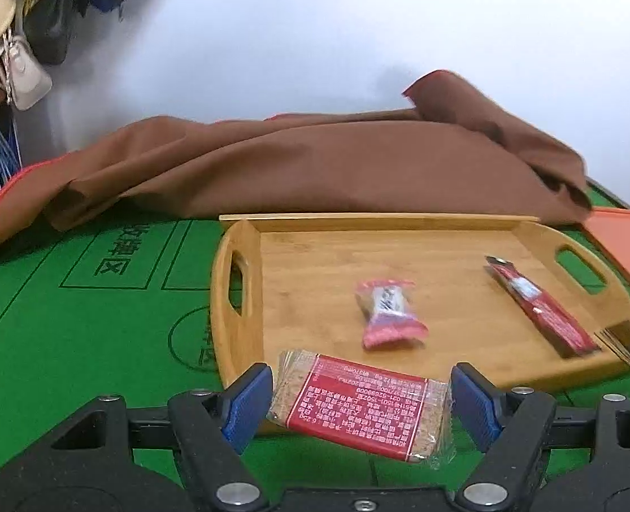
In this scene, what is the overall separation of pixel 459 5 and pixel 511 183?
573mm

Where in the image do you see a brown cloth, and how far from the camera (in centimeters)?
[311,168], 47.5 centimeters

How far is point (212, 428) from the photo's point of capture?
8.4cm

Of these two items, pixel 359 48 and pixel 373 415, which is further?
pixel 359 48

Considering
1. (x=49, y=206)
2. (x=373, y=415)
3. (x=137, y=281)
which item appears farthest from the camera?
(x=49, y=206)

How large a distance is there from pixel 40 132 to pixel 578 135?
1475 mm

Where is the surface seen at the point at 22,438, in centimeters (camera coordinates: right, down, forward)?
(-19.8, 11.6, 21.0)

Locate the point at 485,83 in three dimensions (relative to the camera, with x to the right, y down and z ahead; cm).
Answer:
(40.7, -43.1, 91.7)

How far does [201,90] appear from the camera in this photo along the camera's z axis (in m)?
0.918

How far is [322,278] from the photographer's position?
370 millimetres

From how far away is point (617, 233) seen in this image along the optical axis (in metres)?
0.506

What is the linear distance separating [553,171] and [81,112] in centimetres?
105.9

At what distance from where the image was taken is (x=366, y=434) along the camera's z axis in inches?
5.24

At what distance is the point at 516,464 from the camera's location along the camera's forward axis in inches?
2.47

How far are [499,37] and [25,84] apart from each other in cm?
101.2

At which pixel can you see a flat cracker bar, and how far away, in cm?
[361,408], 14.1 cm

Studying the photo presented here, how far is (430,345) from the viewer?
29.9 cm

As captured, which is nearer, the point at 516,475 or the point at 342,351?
the point at 516,475

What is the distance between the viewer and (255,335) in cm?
29.2
